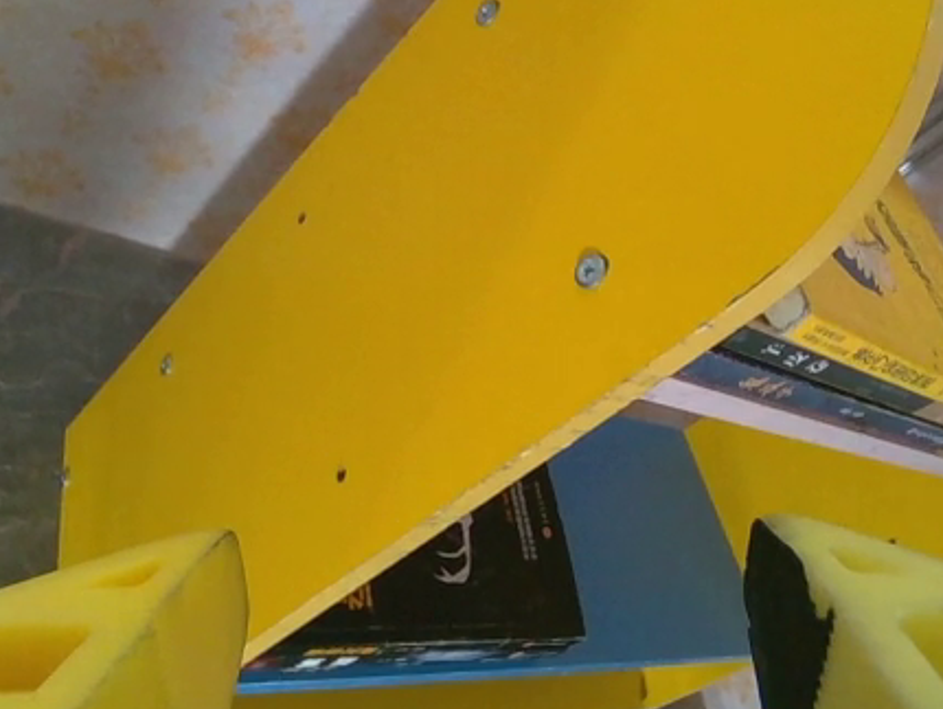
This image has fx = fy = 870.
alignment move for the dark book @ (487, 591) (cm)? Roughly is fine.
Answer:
1 to the left, then 29 down
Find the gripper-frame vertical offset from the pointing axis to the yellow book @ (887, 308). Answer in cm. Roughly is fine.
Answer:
8 down
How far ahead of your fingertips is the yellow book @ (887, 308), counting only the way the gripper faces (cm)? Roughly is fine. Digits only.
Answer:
19
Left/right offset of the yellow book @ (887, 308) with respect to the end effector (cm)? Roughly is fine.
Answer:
13 to the right
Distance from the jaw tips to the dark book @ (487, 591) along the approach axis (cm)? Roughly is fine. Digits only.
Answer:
26
